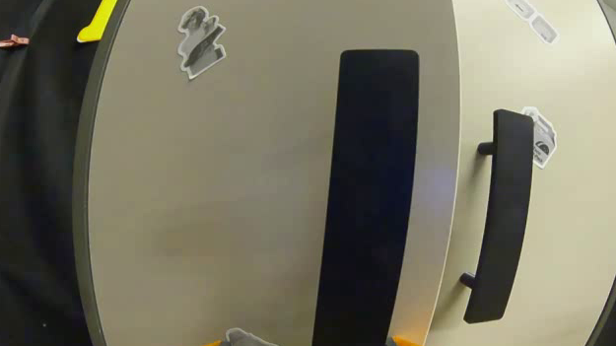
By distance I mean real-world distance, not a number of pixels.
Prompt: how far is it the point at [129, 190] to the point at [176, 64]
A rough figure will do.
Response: Estimated: 4 in.

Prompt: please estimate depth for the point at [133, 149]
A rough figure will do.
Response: Looks like 8 in.

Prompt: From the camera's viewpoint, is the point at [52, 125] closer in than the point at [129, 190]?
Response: No.

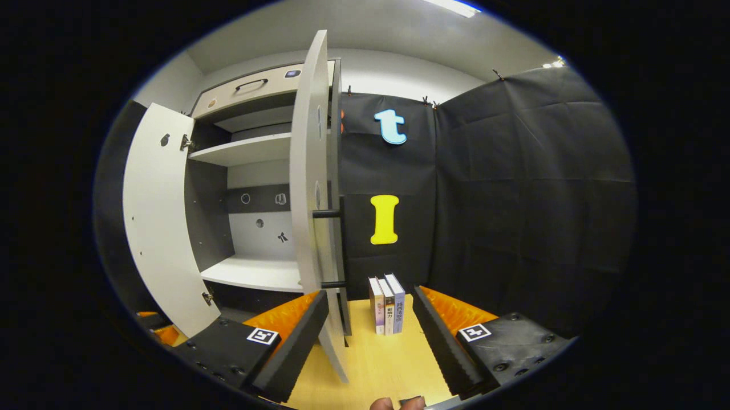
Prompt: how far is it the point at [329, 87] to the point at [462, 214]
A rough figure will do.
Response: Estimated: 35 in.

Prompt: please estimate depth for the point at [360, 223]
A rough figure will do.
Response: Looks like 39 in.

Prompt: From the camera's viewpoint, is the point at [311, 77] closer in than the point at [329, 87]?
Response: Yes.

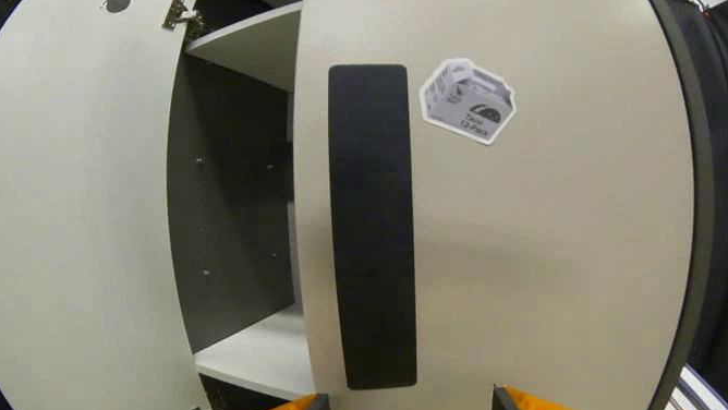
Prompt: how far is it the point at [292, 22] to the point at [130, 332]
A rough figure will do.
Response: Estimated: 16 in.

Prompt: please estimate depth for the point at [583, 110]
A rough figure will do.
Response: Looks like 7 in.

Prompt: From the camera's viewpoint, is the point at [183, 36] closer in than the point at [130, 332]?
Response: No.

